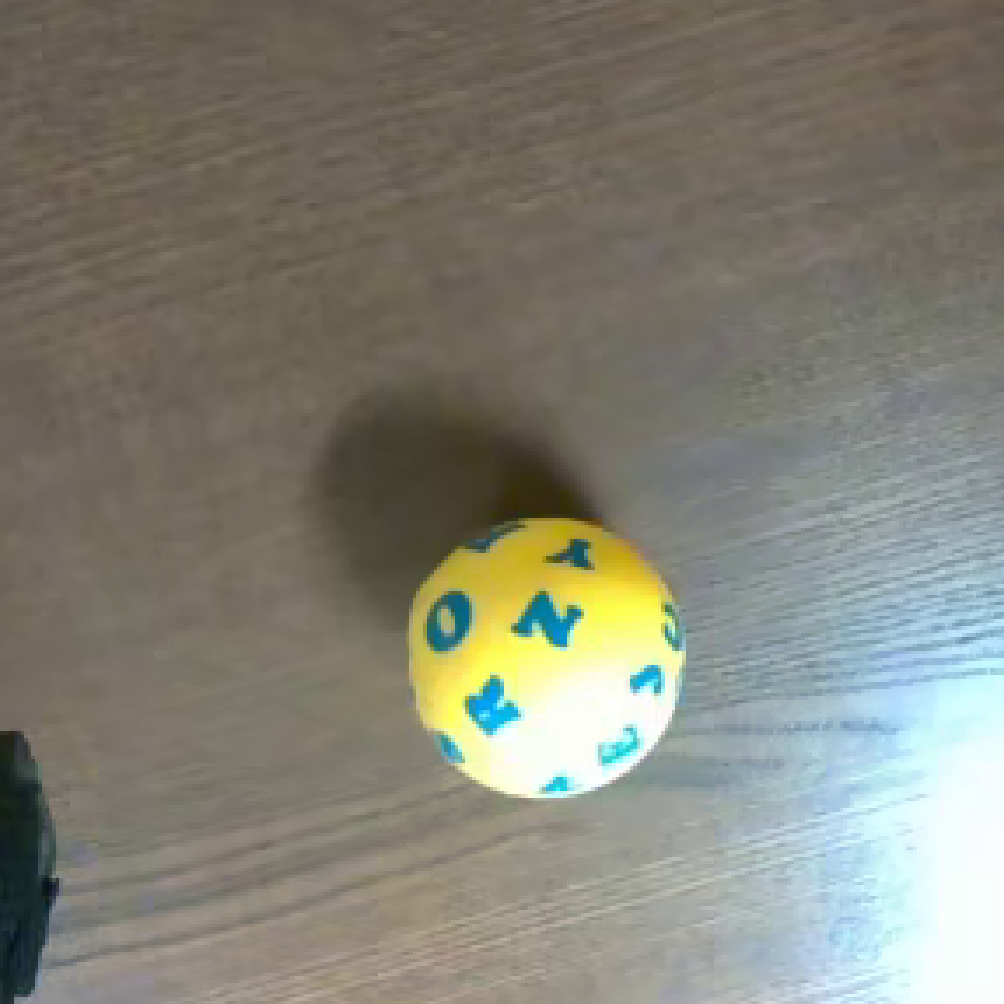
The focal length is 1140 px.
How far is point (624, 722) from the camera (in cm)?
25.1
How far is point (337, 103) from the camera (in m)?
0.289
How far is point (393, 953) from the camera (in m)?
0.318
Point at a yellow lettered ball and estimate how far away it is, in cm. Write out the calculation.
Location: (547, 655)
Edge pixels: (545, 519), (545, 799)
Size in pixels = 799 - 519 = 280 px
Real size ≈ 6.2 cm
Depth = focal length * real size / size in pixels = 1140 * 6.2 / 280 = 25.2 cm
